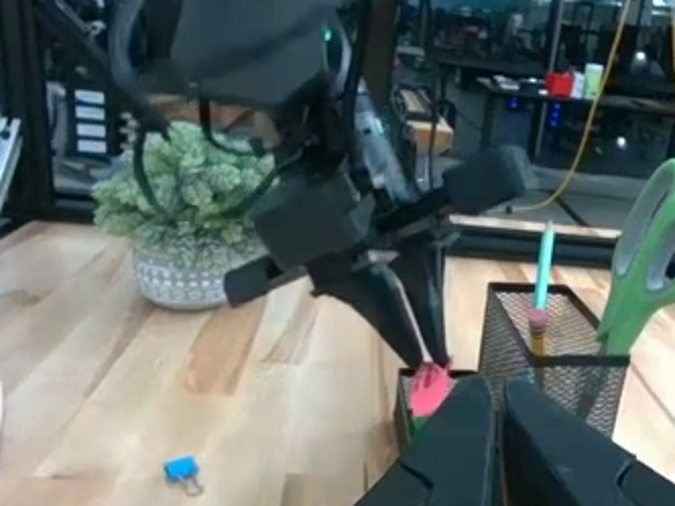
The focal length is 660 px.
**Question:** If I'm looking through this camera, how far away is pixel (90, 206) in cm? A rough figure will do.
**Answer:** 77 cm

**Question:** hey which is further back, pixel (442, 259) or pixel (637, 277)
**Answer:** pixel (442, 259)

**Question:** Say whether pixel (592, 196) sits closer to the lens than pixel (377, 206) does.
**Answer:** no

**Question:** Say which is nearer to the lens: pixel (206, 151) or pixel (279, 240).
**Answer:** pixel (279, 240)

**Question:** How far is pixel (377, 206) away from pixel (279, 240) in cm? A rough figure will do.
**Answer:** 6 cm

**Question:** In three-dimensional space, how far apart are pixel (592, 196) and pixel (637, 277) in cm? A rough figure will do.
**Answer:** 435 cm

